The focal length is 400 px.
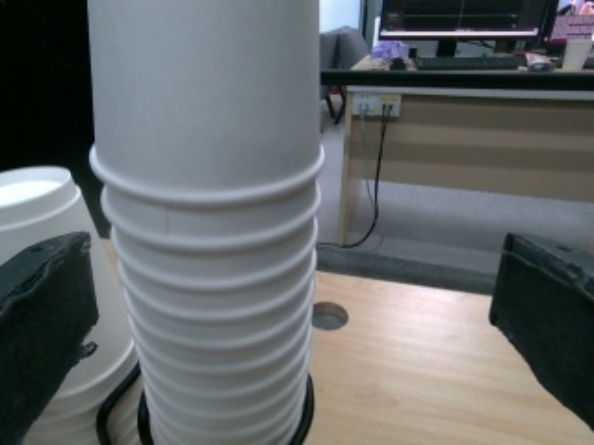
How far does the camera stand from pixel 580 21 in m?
1.600

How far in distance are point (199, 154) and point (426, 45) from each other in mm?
1878

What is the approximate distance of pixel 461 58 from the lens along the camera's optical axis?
161.5 centimetres

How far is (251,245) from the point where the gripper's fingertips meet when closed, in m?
0.026

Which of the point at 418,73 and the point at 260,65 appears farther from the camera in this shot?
the point at 418,73

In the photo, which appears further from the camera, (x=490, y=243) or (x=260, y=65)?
(x=490, y=243)

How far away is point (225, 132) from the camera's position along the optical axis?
0.116 m

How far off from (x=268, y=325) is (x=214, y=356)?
0.024 meters

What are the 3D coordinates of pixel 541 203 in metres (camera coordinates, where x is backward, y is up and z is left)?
(-2.246, 0.103, -1.278)

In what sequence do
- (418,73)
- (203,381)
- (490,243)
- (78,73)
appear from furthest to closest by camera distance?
(490,243) → (78,73) → (418,73) → (203,381)

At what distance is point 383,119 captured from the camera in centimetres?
151.7

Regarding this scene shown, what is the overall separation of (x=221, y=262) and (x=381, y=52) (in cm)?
175.0

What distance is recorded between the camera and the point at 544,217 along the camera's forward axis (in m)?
2.097

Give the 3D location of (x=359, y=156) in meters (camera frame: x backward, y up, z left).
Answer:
(-1.616, 0.259, -0.240)

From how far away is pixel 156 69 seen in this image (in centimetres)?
10.8

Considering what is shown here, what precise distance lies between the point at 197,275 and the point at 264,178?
0.042 m

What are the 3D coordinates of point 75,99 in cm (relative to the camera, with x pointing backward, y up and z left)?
(-134.8, 43.6, 78.2)

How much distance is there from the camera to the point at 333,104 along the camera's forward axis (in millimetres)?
3851

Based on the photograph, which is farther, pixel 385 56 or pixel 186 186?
pixel 385 56

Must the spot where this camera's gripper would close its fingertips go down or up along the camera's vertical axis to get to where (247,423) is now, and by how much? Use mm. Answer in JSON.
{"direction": "down", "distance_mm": 83}

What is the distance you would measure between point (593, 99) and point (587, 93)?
1.12 inches

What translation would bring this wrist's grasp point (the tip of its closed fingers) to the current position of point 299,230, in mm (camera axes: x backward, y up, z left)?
(-35, 3, -3)

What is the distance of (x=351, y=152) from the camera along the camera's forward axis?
1624 millimetres

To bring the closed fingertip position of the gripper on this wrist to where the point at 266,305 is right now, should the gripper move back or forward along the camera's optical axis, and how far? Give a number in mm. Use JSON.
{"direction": "forward", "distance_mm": 39}

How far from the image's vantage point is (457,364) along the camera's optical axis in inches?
16.42

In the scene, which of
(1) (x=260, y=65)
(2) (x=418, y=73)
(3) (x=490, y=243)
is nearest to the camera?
(1) (x=260, y=65)

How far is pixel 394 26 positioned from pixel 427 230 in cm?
91.6
